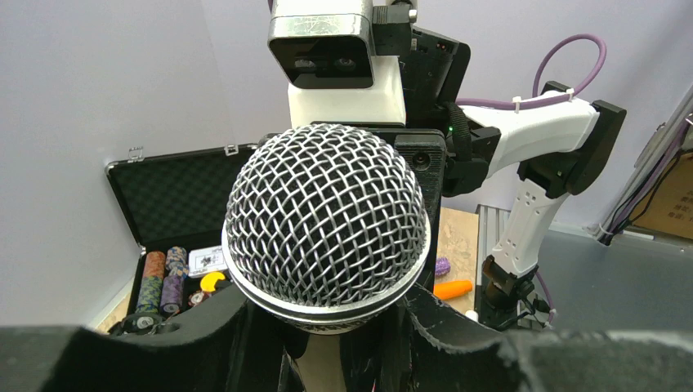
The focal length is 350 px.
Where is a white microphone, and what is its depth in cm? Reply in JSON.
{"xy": [325, 234], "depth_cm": 8.0}
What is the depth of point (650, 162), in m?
0.721
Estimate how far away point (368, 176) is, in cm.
8.6
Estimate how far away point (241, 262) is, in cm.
8.8
